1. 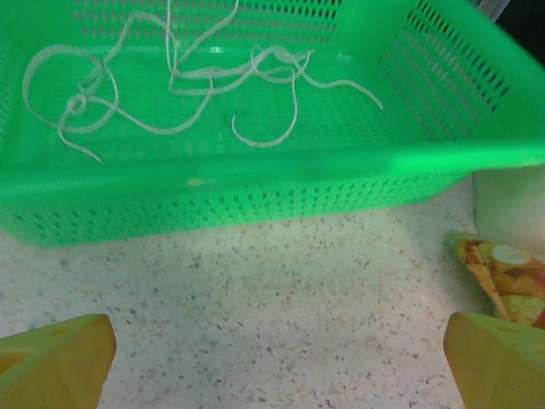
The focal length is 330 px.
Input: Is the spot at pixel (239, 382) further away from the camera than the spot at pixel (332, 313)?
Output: No.
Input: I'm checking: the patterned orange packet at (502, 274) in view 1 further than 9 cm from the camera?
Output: Yes.
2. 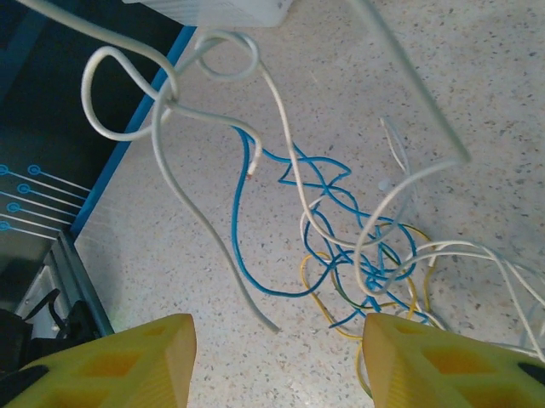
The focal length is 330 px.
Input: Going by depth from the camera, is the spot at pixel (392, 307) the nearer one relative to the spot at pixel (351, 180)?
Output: Yes.
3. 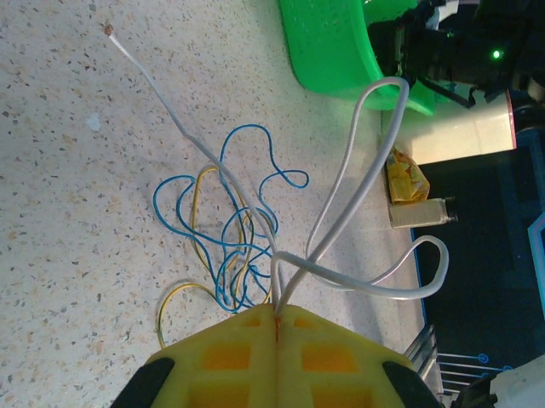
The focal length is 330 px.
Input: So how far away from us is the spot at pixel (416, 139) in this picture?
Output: Around 60 cm.
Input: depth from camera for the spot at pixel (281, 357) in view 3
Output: Around 6 cm.
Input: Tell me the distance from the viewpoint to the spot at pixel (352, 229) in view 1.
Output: Around 24 cm.
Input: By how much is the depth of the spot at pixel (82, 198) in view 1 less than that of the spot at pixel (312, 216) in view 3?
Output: 26 cm.
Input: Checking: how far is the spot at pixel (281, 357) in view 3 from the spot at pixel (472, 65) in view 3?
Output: Around 41 cm.
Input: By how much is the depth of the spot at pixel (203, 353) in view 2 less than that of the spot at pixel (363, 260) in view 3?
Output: 16 cm.
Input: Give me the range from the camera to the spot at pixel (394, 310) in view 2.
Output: Around 21 cm.
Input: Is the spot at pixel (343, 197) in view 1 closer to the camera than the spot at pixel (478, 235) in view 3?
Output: Yes.
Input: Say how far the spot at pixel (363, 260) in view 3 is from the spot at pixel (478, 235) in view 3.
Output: Around 36 cm.
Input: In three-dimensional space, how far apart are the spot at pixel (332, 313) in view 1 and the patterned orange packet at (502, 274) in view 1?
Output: Around 11 cm.
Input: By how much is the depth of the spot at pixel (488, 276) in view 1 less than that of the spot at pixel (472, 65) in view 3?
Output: 16 cm.
